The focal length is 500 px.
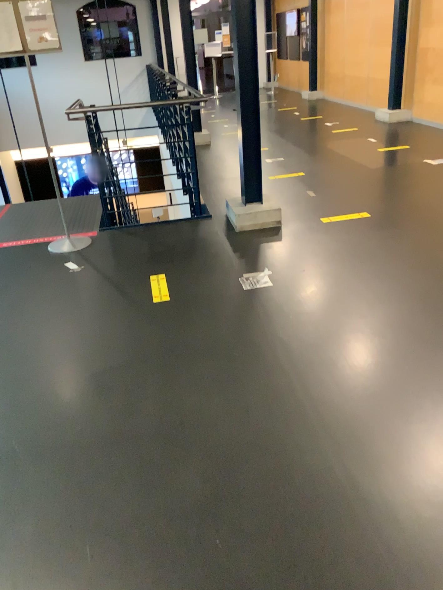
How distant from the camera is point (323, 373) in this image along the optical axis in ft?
7.39

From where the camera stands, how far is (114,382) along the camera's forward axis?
2.31 m

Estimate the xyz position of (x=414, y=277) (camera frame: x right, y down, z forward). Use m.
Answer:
(1.18, -0.11, 3.02)

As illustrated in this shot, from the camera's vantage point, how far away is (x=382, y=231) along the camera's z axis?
377cm

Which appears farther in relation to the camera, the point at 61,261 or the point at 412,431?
the point at 61,261

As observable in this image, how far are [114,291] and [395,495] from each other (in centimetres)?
209

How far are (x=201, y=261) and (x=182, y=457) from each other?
1852 mm

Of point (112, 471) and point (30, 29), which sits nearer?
point (112, 471)

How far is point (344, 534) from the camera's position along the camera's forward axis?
1.53 m

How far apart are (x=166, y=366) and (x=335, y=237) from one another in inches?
74.9

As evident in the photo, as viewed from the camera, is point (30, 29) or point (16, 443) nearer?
point (16, 443)

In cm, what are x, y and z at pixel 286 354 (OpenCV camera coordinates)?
(31, 29, 240)

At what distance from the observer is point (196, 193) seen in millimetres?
4447

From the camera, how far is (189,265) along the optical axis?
11.3 ft

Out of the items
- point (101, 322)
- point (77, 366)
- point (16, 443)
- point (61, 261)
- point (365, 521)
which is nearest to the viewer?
point (365, 521)

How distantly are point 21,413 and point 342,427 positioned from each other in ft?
4.47

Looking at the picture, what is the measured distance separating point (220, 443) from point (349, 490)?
500 millimetres

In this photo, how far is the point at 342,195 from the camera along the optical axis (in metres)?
4.67

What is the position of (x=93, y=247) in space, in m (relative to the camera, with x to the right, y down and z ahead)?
(-1.02, -0.38, 3.95)

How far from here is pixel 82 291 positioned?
126 inches

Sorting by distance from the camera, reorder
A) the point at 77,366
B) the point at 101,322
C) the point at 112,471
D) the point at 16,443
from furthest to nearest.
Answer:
the point at 101,322 → the point at 77,366 → the point at 16,443 → the point at 112,471

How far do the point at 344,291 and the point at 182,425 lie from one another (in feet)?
4.53

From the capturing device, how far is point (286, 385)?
86.6 inches
